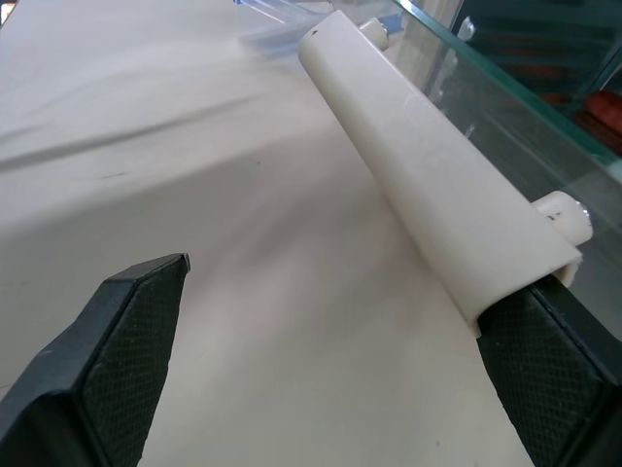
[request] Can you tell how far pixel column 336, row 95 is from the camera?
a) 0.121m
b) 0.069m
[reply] a) 0.121m
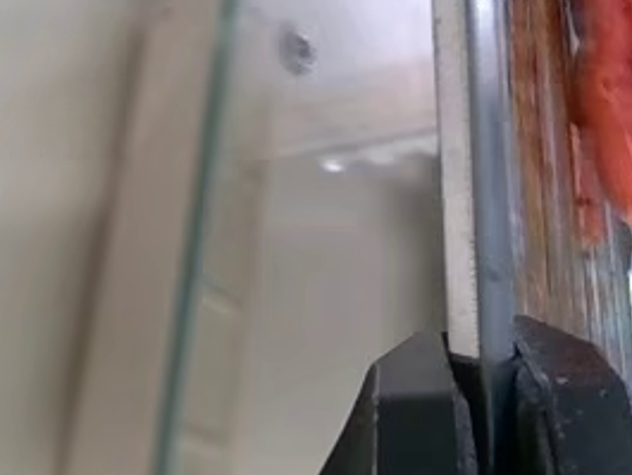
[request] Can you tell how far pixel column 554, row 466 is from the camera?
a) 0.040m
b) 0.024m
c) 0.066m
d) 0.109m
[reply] c) 0.066m
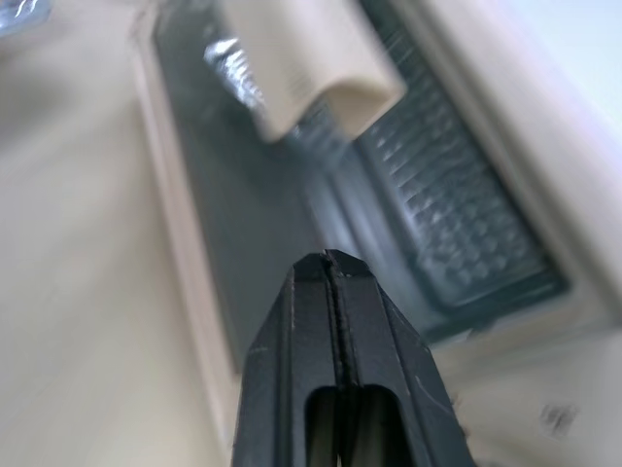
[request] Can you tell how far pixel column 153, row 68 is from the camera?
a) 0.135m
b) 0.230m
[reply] b) 0.230m
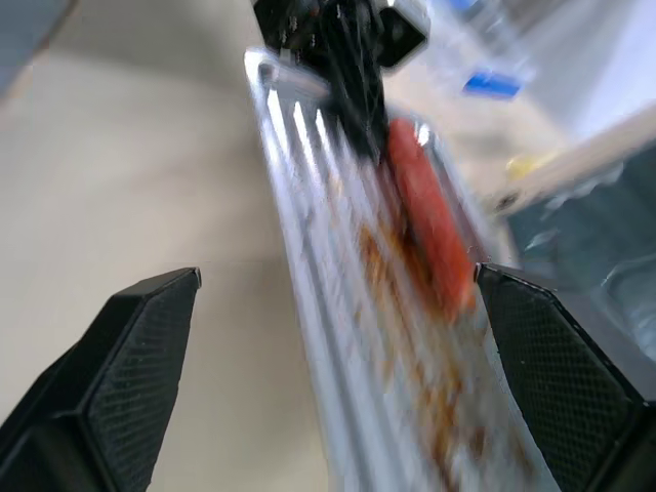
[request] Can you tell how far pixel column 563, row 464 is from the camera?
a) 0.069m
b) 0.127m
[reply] a) 0.069m
